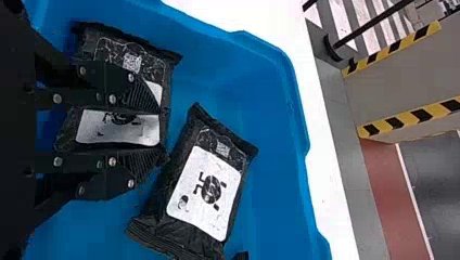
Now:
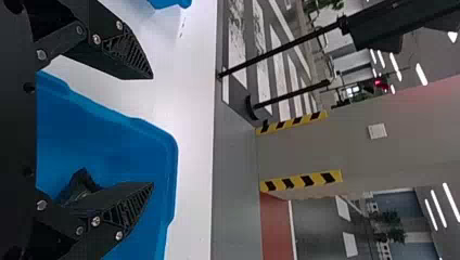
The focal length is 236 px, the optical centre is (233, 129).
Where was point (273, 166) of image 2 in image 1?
[372, 107]
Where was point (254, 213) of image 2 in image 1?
[358, 162]
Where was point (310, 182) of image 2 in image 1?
[427, 116]
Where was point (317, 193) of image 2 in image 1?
[436, 128]
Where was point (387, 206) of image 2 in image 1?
out of view
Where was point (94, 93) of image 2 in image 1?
hidden
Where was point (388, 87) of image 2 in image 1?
out of view
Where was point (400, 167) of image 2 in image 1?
out of view
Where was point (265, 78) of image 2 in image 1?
[341, 10]
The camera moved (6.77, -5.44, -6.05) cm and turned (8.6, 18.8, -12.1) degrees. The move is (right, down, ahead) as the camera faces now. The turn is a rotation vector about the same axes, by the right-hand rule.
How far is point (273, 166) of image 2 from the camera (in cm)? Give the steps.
Match in image 1: (372, 107)
Lens distortion: small
Without the rotation = (372, 107) rotated by (-8.6, -18.8, 12.1) degrees = (280, 162)
Disparity in x = 280 - 273 = 7 px, too small to triangulate
Depth ~ 239.3 cm
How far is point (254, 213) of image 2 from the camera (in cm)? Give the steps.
Match in image 1: (358, 162)
Lens distortion: small
Without the rotation = (358, 162) rotated by (-8.6, -18.8, 12.1) degrees = (262, 210)
Disparity in x = 262 - 254 = 8 px, too small to triangulate
Depth ~ 219.0 cm
